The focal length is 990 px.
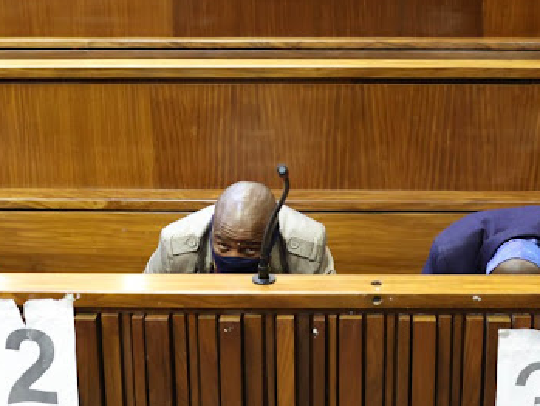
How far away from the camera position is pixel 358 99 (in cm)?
196

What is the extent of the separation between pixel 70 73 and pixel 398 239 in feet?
2.39

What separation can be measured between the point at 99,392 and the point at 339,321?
0.27 metres

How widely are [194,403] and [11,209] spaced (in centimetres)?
103

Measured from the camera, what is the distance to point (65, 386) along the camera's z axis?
3.61 feet

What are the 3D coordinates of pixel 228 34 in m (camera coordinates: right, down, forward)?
(-0.11, -0.44, 2.61)

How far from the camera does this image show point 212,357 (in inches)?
42.6

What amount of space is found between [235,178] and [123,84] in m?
0.29

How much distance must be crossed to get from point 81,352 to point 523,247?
704 millimetres

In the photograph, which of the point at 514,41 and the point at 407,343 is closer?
the point at 407,343

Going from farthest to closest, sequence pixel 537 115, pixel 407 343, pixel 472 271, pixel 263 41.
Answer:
1. pixel 263 41
2. pixel 537 115
3. pixel 472 271
4. pixel 407 343

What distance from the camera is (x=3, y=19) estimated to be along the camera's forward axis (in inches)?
104

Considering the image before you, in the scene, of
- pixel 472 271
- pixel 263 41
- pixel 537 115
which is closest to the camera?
pixel 472 271

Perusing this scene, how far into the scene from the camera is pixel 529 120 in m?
1.94

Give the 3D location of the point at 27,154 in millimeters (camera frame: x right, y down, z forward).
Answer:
(-488, -99, 2030)

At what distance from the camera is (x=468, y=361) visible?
41.5 inches

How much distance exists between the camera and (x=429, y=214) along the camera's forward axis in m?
1.96

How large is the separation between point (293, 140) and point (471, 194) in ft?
1.23

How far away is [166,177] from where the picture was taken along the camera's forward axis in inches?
79.7

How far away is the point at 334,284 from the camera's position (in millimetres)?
1076

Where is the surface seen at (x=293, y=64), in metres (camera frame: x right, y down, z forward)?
(0.05, -0.27, 1.95)

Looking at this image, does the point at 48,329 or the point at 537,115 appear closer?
the point at 48,329

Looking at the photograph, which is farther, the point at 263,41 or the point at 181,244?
the point at 263,41
